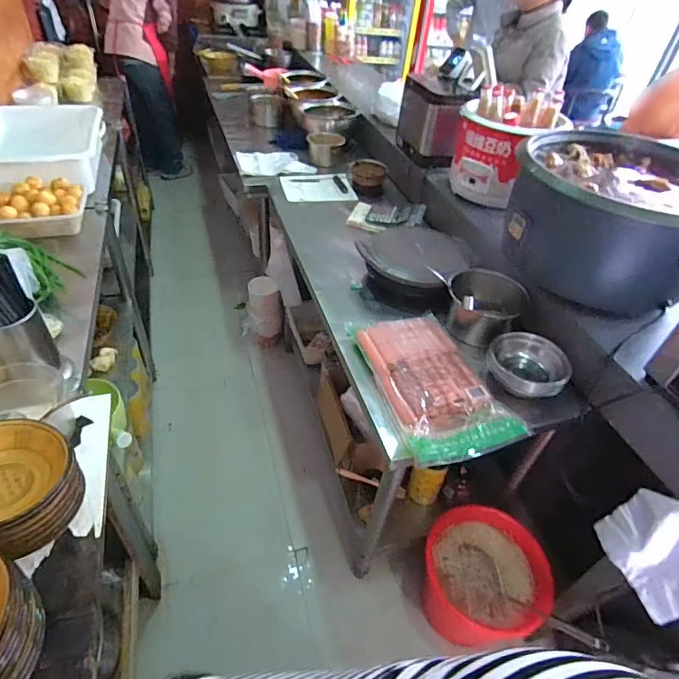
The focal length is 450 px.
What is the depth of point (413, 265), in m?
1.177
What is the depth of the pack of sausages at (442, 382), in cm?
95.3
